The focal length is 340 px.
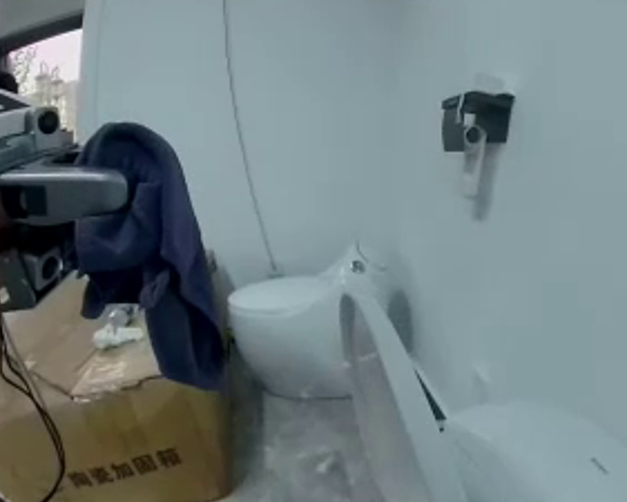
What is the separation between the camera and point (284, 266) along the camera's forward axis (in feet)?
6.197

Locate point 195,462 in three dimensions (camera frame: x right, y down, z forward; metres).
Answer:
(-0.382, 0.551, 0.901)

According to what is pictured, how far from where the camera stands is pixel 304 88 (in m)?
1.703

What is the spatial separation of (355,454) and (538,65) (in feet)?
3.992

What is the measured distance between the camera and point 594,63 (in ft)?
1.459

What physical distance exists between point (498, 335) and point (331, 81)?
144.3cm

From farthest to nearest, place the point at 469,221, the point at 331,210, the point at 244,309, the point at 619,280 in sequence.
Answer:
the point at 331,210 > the point at 244,309 > the point at 469,221 > the point at 619,280

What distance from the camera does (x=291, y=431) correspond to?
47.56 inches

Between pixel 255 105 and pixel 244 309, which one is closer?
pixel 244 309

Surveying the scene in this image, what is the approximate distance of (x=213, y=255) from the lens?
1835 mm

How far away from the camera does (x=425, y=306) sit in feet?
4.068

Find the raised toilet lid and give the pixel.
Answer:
(407,393)

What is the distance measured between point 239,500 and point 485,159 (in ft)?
3.944

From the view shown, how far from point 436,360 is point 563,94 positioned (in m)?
0.948

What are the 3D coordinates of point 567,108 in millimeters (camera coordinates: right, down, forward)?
(414, -298, 511)

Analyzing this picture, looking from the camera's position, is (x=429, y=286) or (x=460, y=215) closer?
(x=460, y=215)

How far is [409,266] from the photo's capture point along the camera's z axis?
141.3cm

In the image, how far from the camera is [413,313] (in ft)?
4.515
